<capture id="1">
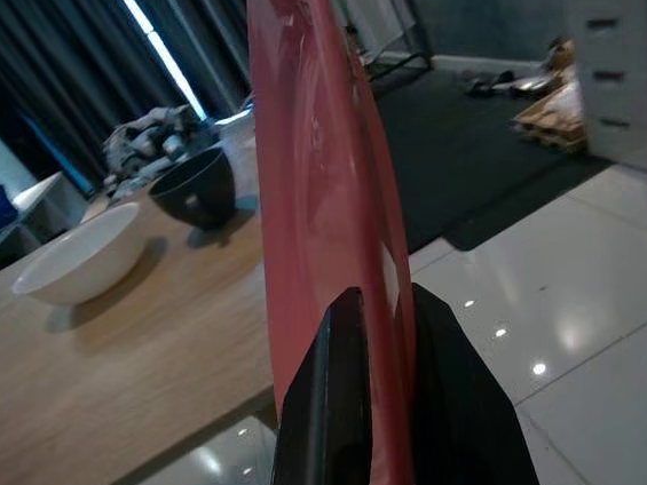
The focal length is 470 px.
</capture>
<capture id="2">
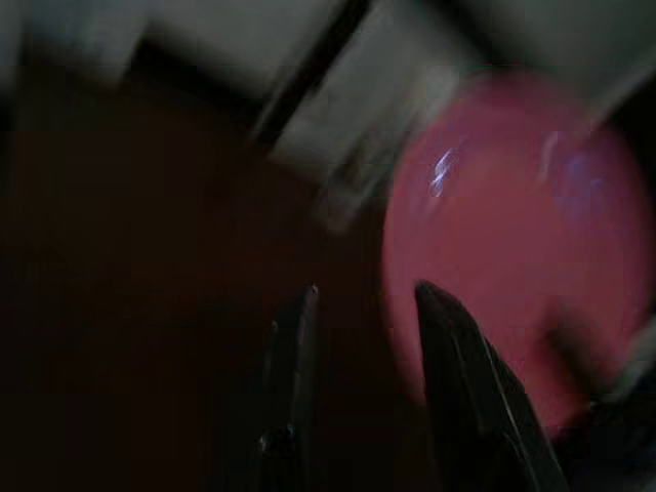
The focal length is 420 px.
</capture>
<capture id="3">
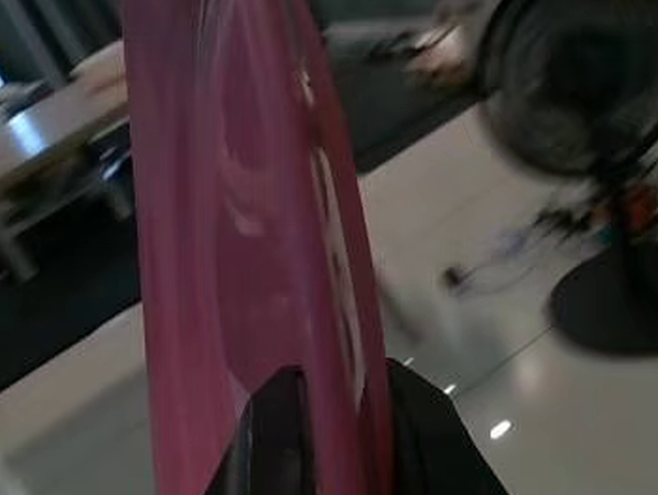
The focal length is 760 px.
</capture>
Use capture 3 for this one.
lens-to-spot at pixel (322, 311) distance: 7 centimeters
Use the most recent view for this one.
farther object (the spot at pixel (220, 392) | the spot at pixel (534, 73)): The spot at pixel (534, 73)
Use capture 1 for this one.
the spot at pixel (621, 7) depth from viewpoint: 102 centimeters
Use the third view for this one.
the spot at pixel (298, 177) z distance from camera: 7 centimeters
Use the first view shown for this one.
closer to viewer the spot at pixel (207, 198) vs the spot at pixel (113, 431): The spot at pixel (113, 431)
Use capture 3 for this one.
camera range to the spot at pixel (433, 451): 8 centimeters
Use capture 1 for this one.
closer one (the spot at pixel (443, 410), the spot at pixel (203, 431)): The spot at pixel (443, 410)
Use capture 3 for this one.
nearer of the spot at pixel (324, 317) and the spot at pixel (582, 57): The spot at pixel (324, 317)
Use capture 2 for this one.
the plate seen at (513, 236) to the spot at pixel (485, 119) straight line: 7 centimeters
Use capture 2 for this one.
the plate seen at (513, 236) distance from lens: 25 centimeters
